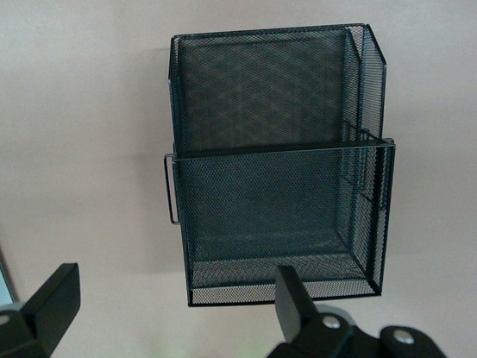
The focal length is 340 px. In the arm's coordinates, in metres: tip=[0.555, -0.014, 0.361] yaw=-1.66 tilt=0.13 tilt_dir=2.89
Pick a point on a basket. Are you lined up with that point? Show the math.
Basket: at (266, 176)
Where the gripper would land: (194, 161)
Offset right in the image: about 0.108 m
Offset up in the image: about -0.069 m
Image right, in the arm's axes = (cos(yaw), sin(yaw)) = (cos(-1.66), sin(-1.66)) = (-0.089, -0.996)
Image up, in the arm's axes = (-sin(yaw), cos(yaw)) = (0.996, -0.089)
Move = offset right * image right + offset up * image up = 0.108 * (-0.089, -0.996) + (-0.069) * (0.996, -0.089) = (-0.078, -0.101) m
New position = tip + move = (0.555, -0.014) + (-0.078, -0.101) = (0.477, -0.115) m
Distance to move = sqrt((-0.078)^2 + (-0.101)^2) = 0.128 m
Lined up (within 0.02 m)? 0.128 >= 0.02, so no
